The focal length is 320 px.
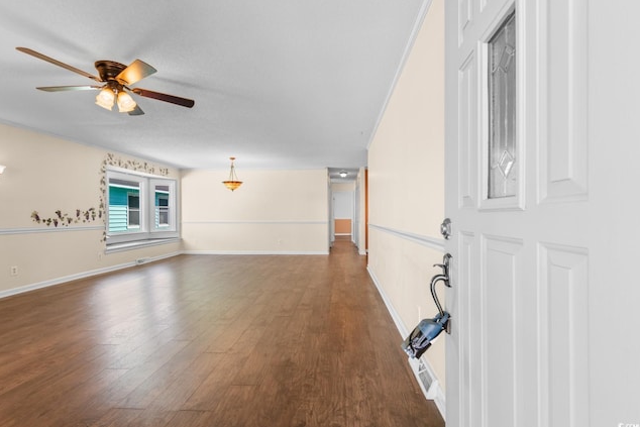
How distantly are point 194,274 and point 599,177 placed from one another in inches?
232

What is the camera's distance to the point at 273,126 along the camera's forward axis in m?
4.47

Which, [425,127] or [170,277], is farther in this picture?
[170,277]

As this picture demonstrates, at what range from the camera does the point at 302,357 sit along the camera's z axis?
2.28 m

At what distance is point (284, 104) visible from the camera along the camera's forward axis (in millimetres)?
3581

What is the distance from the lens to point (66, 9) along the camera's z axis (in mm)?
1919

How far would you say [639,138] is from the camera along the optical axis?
400mm

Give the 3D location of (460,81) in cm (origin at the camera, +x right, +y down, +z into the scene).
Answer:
(44, -41, 99)

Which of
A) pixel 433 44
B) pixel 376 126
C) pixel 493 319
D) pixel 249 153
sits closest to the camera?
pixel 493 319

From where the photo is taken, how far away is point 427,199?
191cm

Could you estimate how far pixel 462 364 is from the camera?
967 mm

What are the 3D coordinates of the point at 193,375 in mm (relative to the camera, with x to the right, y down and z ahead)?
(-818, 1041, 2065)

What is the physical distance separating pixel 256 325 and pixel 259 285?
177 cm

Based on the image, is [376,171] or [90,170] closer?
[376,171]

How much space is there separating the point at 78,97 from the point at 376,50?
3.13 metres

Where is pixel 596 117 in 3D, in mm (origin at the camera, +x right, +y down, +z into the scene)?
(403, -140, 465)

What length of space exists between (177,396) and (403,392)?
1303 millimetres

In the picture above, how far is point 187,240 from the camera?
859cm

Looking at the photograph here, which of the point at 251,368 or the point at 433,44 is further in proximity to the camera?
the point at 251,368

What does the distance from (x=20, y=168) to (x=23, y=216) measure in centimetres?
67

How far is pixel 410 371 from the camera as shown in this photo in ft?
6.82

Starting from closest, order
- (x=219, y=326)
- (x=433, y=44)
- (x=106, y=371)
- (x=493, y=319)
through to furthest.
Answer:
(x=493, y=319), (x=433, y=44), (x=106, y=371), (x=219, y=326)

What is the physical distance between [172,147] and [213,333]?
13.9 ft
